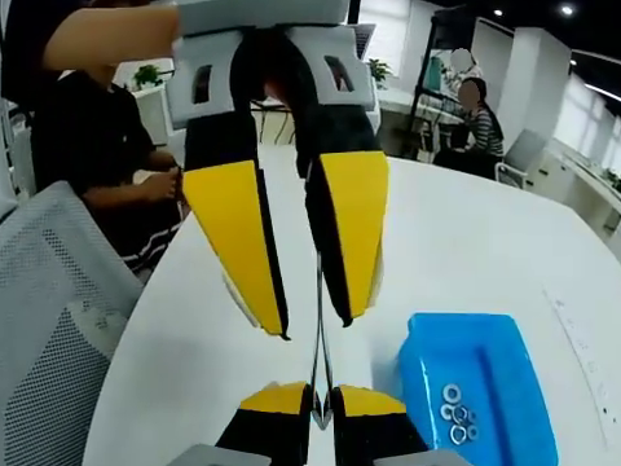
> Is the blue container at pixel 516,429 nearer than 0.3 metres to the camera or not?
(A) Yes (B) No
(A)
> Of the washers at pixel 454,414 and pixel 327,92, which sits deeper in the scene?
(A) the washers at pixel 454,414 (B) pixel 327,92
(A)
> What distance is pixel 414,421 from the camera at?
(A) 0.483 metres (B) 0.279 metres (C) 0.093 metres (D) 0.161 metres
(D)
